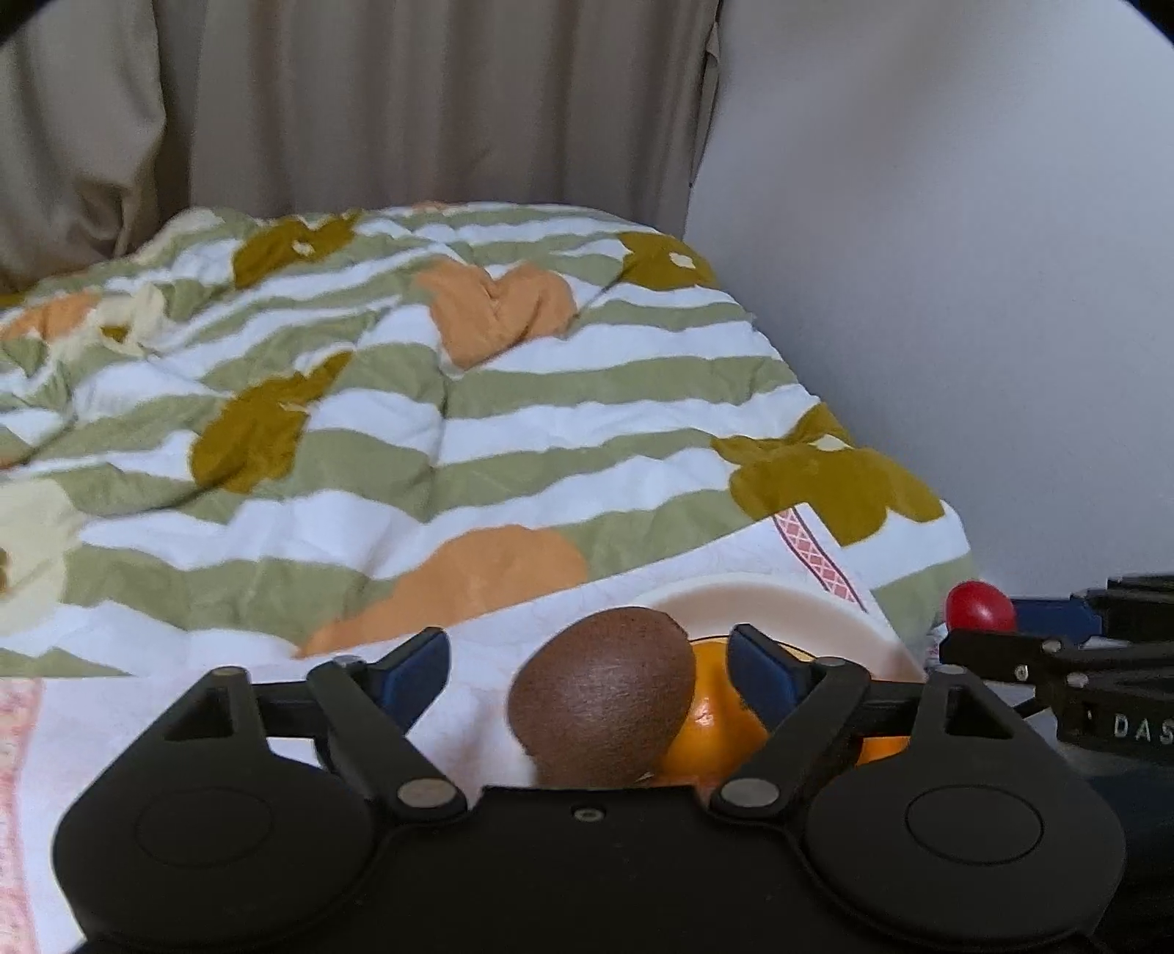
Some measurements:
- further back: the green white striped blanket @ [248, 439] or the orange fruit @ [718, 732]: the green white striped blanket
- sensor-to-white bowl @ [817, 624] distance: 24.3 cm
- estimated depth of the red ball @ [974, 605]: 16.5 cm
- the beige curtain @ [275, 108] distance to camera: 73.5 cm
